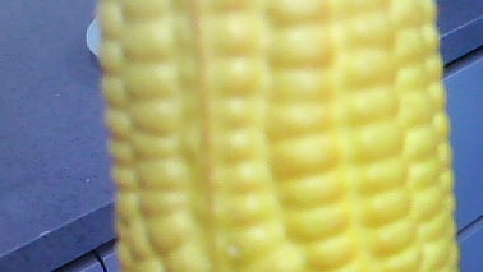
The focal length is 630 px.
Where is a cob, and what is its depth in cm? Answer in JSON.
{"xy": [277, 121], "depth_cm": 7.0}
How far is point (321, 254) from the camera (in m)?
0.074
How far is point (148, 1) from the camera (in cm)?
7.0
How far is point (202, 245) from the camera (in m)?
0.074
